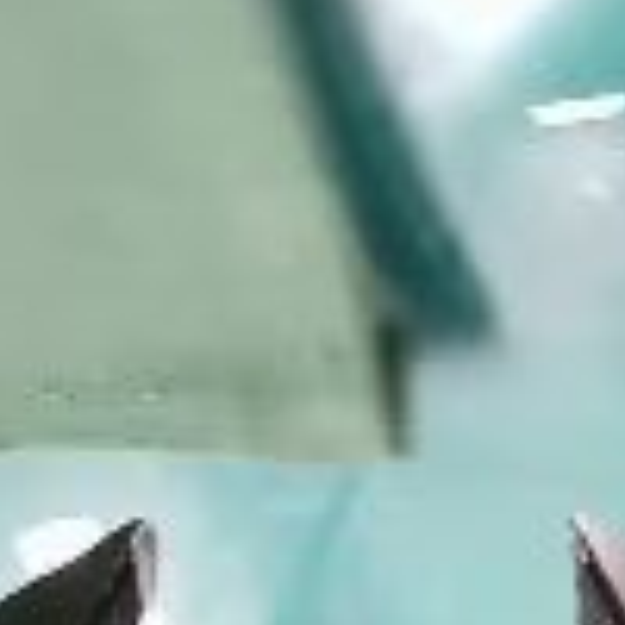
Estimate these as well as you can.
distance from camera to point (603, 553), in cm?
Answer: 15.4 cm
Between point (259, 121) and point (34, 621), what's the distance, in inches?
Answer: 3.9 in
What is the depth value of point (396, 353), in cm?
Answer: 23.6 cm
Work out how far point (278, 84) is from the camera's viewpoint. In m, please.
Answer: 0.208 m
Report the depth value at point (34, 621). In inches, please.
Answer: 5.3 in
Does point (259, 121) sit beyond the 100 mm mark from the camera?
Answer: Yes
